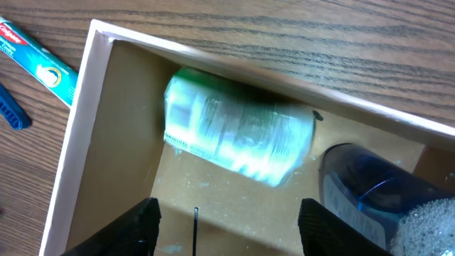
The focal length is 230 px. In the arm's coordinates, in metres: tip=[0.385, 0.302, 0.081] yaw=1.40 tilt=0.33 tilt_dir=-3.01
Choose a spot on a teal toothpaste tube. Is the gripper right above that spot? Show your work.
Teal toothpaste tube: at (43, 65)
Where the gripper would land: (234, 171)
Error right in the picture ≈ -0.148 m
Error up in the picture ≈ 0.072 m
Picture right, in the arm's axes = (cos(yaw), sin(yaw)) = (cos(1.40), sin(1.40)) = (0.170, 0.985)
Picture up, in the arm's axes = (-sin(yaw), cos(yaw)) = (-0.985, 0.170)
Move = error right × picture right + error up × picture up = -0.148 × (0.170, 0.985) + 0.072 × (-0.985, 0.170) = (-0.096, -0.134) m
Goal = tip + move = (0.385, 0.302) + (-0.096, -0.134) = (0.289, 0.168) m
Length of the move = √((-0.096)² + (-0.134)²) = 0.165 m
Lined up (within 0.02 m)? 0.165 ≥ 0.02, so no
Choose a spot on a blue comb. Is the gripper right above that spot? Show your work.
Blue comb: at (11, 111)
Where the gripper would land: (234, 171)
Error right in the picture ≈ -0.191 m
Error up in the picture ≈ 0.036 m
Picture right, in the arm's axes = (cos(yaw), sin(yaw)) = (cos(1.40), sin(1.40)) = (0.170, 0.985)
Picture up, in the arm's axes = (-sin(yaw), cos(yaw)) = (-0.985, 0.170)
Move = error right × picture right + error up × picture up = -0.191 × (0.170, 0.985) + 0.036 × (-0.985, 0.170) = (-0.068, -0.182) m
Goal = tip + move = (0.385, 0.302) + (-0.068, -0.182) = (0.317, 0.120) m
Length of the move = √((-0.068)² + (-0.182)²) = 0.194 m
Lined up (within 0.02 m)? 0.194 ≥ 0.02, so no
